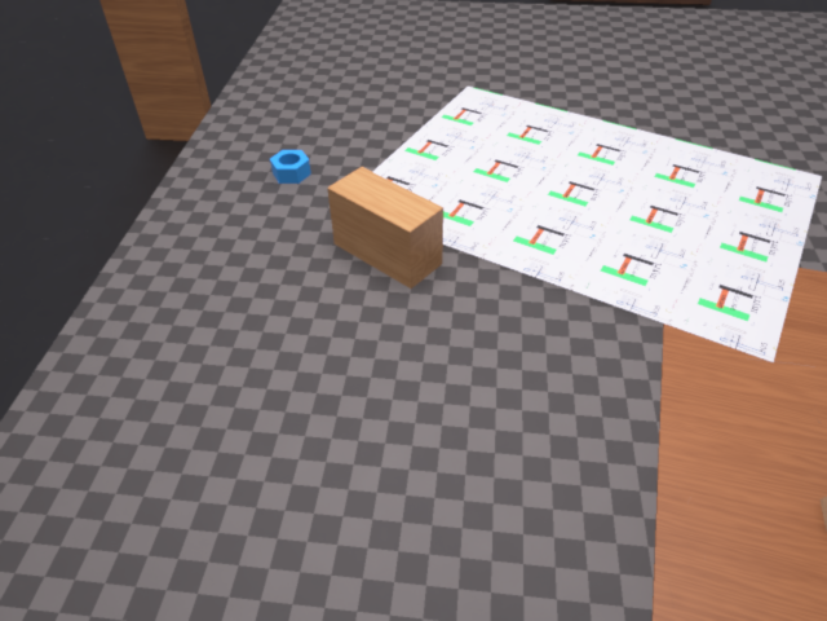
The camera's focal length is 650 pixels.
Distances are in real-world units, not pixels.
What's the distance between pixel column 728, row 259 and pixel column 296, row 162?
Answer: roughly 31.5 cm
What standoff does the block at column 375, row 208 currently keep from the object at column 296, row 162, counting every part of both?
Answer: roughly 7.2 cm
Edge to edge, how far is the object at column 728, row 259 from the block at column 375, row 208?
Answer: roughly 0.5 cm
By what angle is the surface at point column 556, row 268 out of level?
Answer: roughly 0 degrees
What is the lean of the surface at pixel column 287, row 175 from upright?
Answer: roughly 2 degrees
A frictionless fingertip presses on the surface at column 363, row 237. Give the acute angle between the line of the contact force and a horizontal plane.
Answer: roughly 0 degrees
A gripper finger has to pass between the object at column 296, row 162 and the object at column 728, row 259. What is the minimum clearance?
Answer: roughly 4.1 cm
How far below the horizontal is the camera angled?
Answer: roughly 45 degrees
